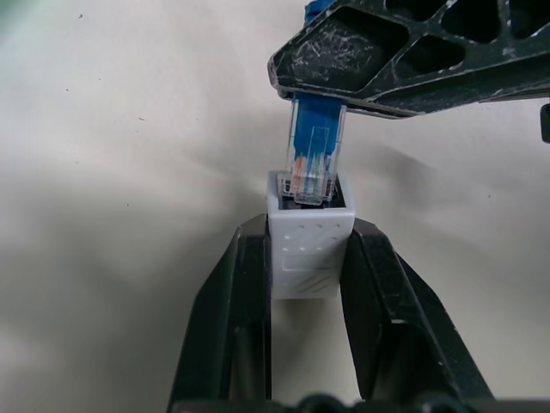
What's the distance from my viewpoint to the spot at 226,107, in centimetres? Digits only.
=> 13.3
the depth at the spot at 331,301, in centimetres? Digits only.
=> 10.0
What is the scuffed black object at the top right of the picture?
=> Part of another robot gripper
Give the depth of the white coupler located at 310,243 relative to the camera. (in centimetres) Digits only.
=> 8.4
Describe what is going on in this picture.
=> Two dark gripper fingers hold a small white box-shaped connector above a pale surface. Another black gripper, reaching in from the upper right, holds a blue cable whose clear plug is at the connector's open top.
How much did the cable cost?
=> The photo can't show that.
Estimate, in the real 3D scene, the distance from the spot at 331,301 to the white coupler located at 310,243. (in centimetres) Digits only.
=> 2.6
